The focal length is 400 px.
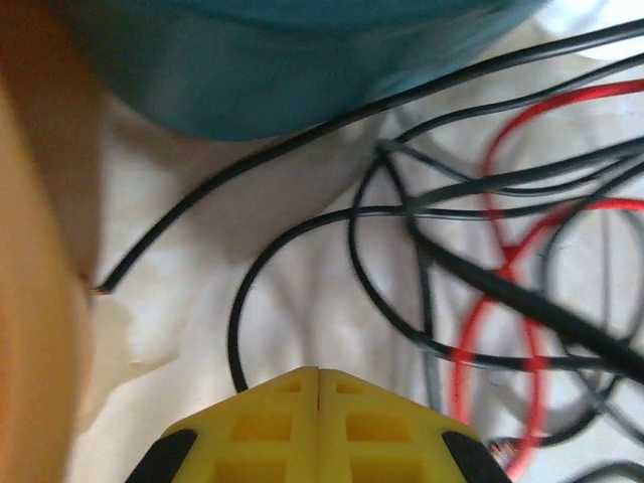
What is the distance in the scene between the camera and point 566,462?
0.133m

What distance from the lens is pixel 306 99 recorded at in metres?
0.090

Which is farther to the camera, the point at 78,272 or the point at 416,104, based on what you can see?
the point at 416,104

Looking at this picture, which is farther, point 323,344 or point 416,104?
point 416,104

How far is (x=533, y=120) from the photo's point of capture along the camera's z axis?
16.0cm

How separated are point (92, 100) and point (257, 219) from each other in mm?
57

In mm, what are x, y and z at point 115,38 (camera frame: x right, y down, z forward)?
(-35, -36, 68)

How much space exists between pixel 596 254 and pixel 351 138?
0.109 metres

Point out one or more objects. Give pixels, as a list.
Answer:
- black cable (233,333)

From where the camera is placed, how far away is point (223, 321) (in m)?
0.110

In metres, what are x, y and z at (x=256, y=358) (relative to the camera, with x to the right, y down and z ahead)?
(-0.017, 0.032, 0.111)

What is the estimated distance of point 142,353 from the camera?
0.103 metres

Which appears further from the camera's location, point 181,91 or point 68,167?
point 68,167

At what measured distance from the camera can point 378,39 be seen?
6.7 cm

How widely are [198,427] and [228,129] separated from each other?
0.070 meters

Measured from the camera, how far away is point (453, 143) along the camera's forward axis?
146mm

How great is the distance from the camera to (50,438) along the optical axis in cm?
9.1

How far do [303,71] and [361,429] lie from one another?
2.62 inches
